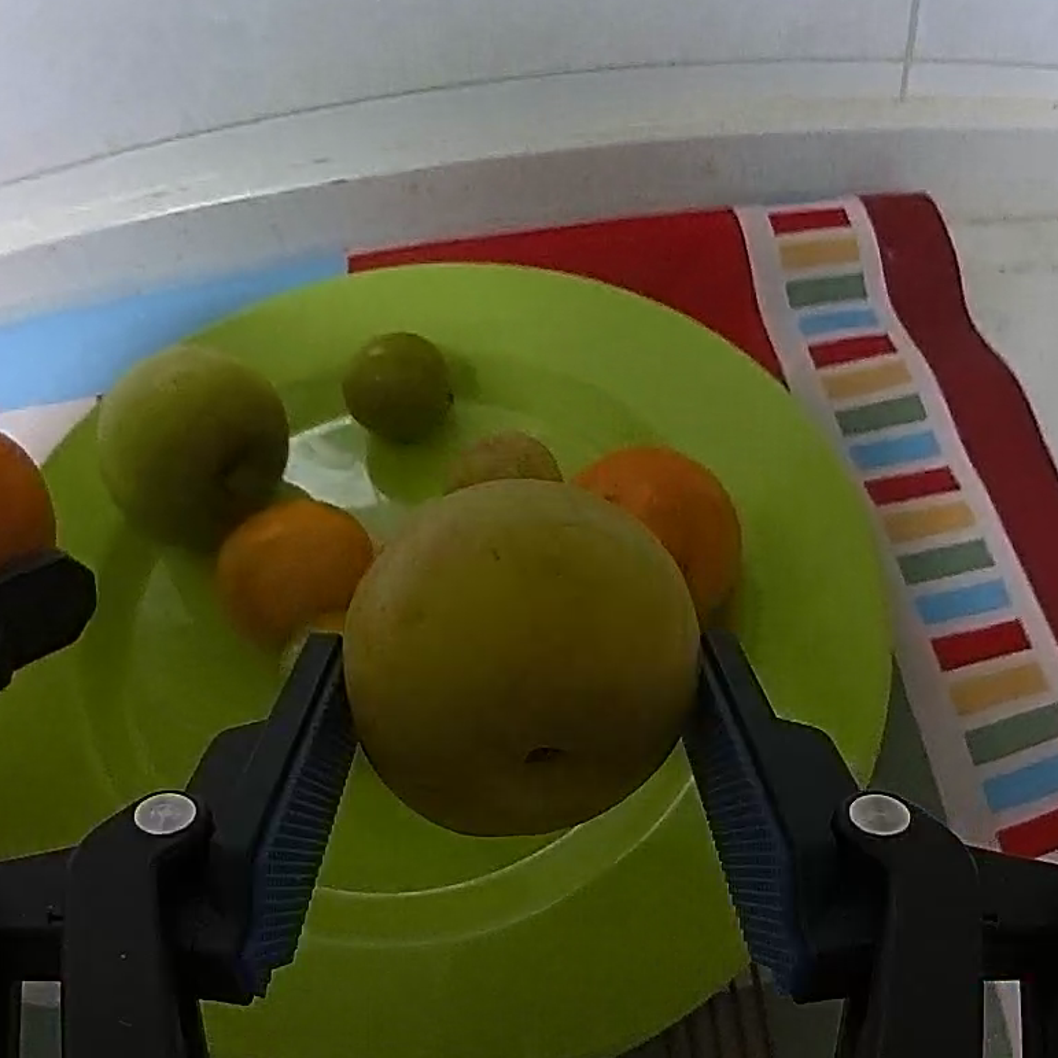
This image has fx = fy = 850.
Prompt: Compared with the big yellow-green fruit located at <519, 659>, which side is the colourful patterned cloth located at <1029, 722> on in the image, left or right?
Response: right

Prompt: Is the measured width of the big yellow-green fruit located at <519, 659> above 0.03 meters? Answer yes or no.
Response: yes

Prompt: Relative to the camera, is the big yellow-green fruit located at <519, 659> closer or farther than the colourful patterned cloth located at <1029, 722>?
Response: closer

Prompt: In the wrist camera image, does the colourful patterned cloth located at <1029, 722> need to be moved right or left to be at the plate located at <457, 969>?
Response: left

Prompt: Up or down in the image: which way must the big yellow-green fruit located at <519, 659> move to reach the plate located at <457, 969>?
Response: down

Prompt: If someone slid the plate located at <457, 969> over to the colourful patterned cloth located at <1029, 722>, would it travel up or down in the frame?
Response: up

